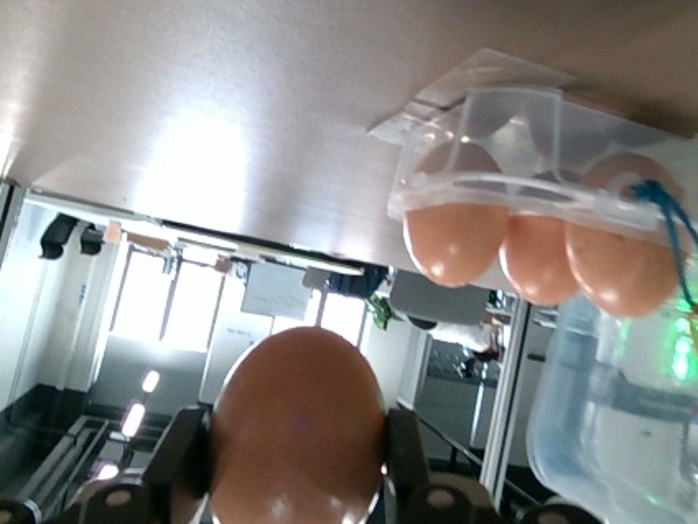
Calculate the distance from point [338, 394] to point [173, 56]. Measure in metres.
Estimated: 0.158 metres.
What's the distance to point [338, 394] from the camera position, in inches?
It's about 6.1 inches away.
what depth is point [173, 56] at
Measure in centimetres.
Close to 24.5 centimetres.
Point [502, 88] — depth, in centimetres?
20.2 centimetres.
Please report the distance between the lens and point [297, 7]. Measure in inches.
Its depth is about 7.0 inches.
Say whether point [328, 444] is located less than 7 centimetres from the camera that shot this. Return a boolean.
false
